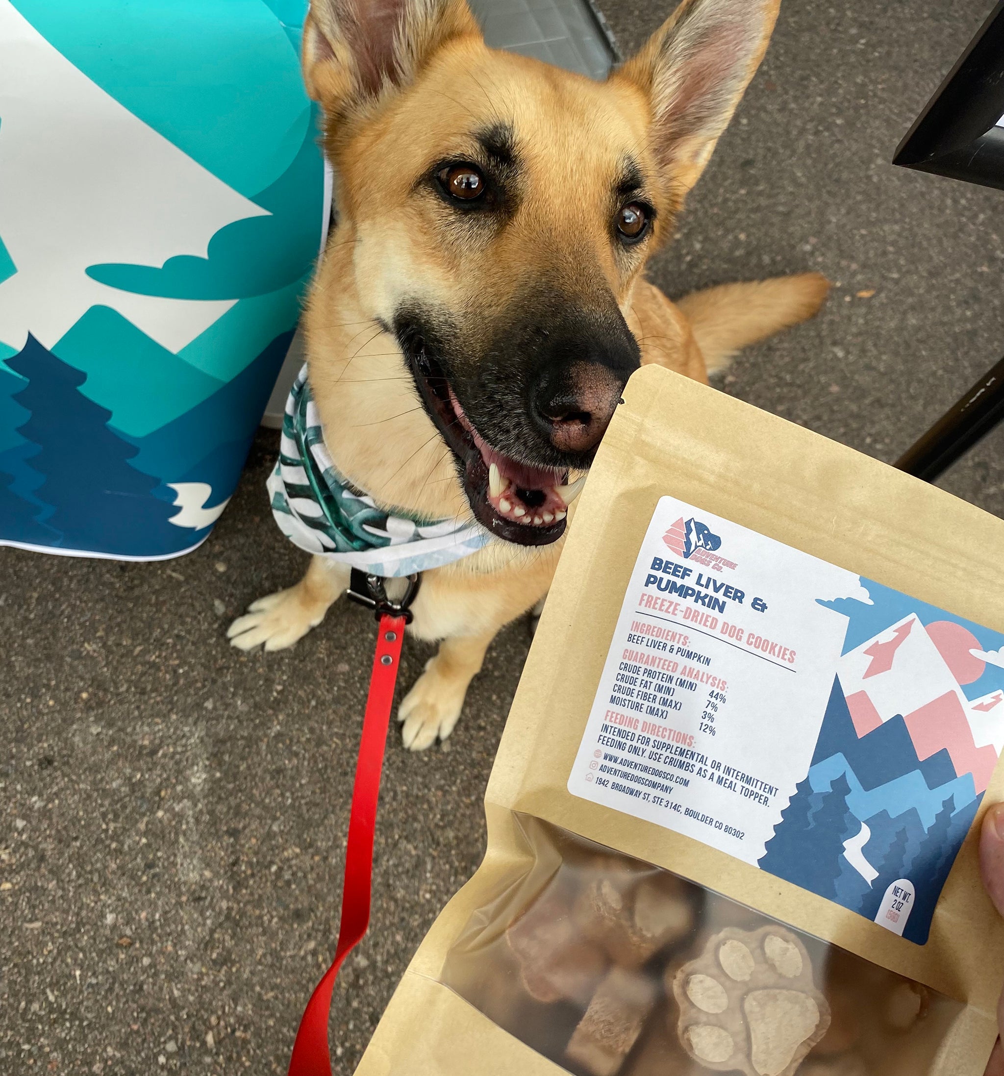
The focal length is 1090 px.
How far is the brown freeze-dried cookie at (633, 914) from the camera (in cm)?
29.4
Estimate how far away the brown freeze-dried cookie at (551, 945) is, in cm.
29.4
